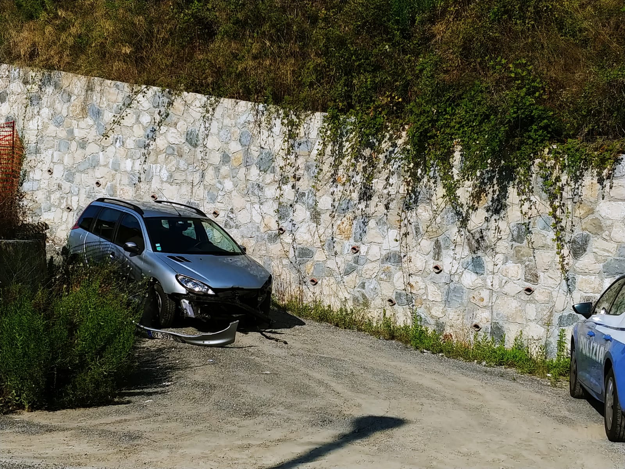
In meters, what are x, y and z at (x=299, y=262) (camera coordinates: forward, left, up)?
(13.43, 0.24, -0.53)

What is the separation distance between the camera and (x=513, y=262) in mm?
10828

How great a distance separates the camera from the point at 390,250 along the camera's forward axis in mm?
12219

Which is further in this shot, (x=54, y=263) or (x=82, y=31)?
(x=82, y=31)

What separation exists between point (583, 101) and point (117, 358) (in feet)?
25.3

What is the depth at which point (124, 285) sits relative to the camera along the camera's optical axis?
9820mm

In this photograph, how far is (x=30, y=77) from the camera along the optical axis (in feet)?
58.2

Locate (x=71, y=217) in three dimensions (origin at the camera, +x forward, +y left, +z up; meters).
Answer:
(17.11, 5.72, 0.40)

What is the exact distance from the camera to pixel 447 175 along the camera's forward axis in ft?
37.3

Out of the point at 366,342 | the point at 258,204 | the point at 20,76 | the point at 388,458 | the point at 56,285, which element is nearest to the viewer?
the point at 388,458

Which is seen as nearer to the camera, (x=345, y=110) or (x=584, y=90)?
(x=584, y=90)

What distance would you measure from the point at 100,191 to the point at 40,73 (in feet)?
11.7

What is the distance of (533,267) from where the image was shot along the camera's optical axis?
10633mm

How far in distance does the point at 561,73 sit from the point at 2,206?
35.0ft

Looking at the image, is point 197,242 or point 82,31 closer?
point 197,242

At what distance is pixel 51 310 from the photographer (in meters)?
7.93

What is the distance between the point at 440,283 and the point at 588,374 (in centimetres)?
414

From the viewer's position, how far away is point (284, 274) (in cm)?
1363

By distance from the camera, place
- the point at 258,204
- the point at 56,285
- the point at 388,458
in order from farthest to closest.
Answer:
the point at 258,204 → the point at 56,285 → the point at 388,458

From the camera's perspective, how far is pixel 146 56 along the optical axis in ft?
55.6

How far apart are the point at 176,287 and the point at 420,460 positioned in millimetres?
5457

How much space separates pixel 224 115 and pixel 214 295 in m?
5.35

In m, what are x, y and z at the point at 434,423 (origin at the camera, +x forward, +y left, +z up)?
(7.16, -1.21, -1.88)
